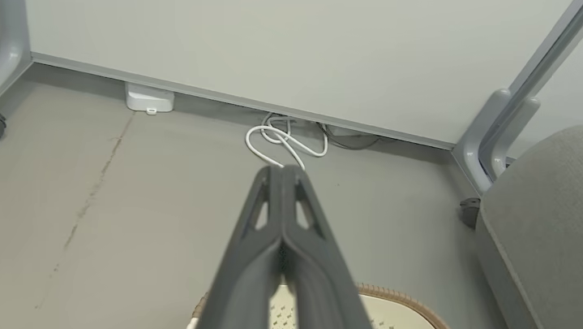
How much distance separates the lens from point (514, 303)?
1.931 feet

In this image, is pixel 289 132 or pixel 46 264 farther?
pixel 289 132

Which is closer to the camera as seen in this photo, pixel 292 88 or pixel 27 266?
pixel 27 266

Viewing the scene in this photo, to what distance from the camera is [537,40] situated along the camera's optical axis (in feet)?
2.465

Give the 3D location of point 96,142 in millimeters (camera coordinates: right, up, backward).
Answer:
(-350, 40, -708)

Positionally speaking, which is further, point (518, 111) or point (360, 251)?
point (518, 111)

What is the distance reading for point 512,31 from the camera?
0.737 meters

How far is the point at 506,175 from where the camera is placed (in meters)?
0.665

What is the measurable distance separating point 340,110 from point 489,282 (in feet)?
1.390

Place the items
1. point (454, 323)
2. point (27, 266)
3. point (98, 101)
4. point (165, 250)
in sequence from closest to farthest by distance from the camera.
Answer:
point (27, 266) < point (165, 250) < point (454, 323) < point (98, 101)

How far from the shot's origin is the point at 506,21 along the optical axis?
722 millimetres

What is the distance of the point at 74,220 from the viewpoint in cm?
58.4

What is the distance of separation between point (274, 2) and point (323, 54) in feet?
0.443

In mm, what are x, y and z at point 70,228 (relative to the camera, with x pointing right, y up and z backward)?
(-319, -92, -572)

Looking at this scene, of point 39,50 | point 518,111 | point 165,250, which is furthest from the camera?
point 518,111

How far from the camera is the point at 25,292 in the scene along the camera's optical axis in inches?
19.36

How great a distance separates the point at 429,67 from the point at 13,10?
30.02 inches

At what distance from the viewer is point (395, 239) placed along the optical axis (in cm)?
75.4

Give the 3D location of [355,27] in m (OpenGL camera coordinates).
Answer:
(0.118, 0.253, -0.716)

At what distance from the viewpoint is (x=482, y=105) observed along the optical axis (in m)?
0.853

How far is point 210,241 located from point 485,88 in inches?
24.99

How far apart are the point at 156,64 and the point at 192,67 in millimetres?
68

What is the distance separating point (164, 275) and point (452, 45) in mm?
651
